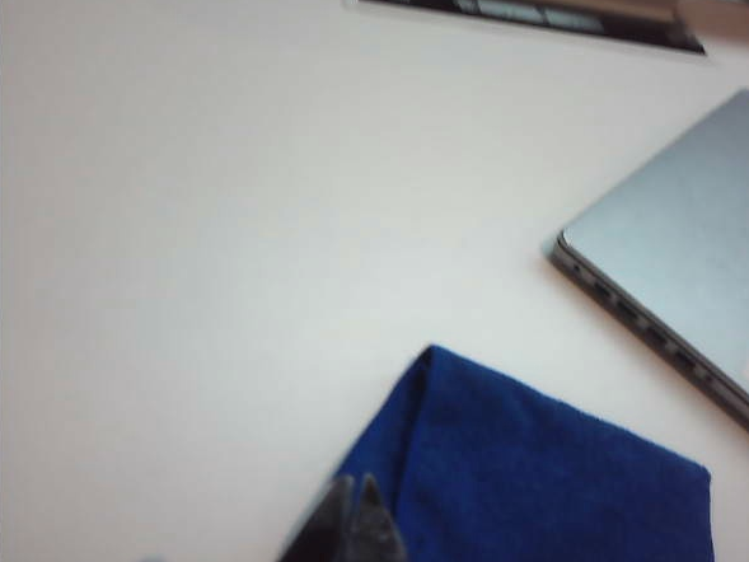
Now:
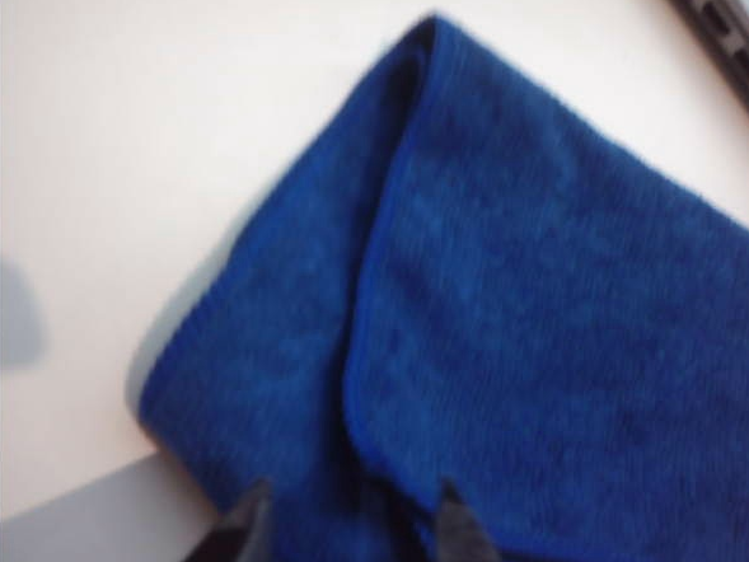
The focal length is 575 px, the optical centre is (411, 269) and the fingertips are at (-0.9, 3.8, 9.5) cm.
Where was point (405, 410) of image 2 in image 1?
out of view
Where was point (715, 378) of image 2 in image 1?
[656, 560]
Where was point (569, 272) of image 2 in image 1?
[536, 490]
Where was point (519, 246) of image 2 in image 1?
[499, 475]
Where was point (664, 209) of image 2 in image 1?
[599, 442]
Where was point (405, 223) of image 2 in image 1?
[422, 467]
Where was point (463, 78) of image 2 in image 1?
[450, 377]
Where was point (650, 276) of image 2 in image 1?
[596, 488]
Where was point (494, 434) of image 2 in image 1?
out of view
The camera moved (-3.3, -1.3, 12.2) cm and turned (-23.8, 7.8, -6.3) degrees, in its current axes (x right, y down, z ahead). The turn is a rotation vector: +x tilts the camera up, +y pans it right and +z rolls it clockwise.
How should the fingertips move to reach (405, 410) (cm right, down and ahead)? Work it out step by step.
In image 1: out of view, so can't triangulate
Estimated depth ≈ 13.8 cm
Right of the camera = (x − centre x) × depth / focal length = (405 − 411) × 13.8 / 575 = -0.1 cm
Down from the camera = (y − centre y) × depth / focal length = (410 − 269) × 13.8 / 575 = 3.4 cm
Offset = (right, down, depth) − fingertips = (-0.1, 3.4, 13.8) − (-0.9, 3.8, 9.5) = (0.8, -0.4, 4.3) cm
Between the fingers? no
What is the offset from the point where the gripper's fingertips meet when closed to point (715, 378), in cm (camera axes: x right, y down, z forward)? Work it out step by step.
In image 1: (656, 560)
Lens distortion: small
With the camera's turn undone = (656, 560) rotated by (23.8, -7.8, 6.3) degrees = (530, 311)
Parallax in x = 530 − 715 = -185 px
Pixels from centre = 530 − 411 = 119 px
Depth = (focal length × move right − pixels from centre × move ahead) / parallax = (575 × (-3.3) − 119 × 12.2) / (-185) = (-1897.5 − 1451.8) / (-185) = -3349.3 / (-185) = 18.1 cm
Right of the camera = (x − centre x) × depth / focal length = (715 − 411) × 18.1 / 575 = 9.6 cm
Down from the camera = (y − centre y) × depth / focal length = (378 − 269) × 18.1 / 575 = 3.4 cm
Offset = (right, down, depth) − fingertips = (9.6, 3.4, 18.1) − (-0.9, 3.8, 9.5) = (10.5, -0.4, 8.6) cm
Between the fingers? no
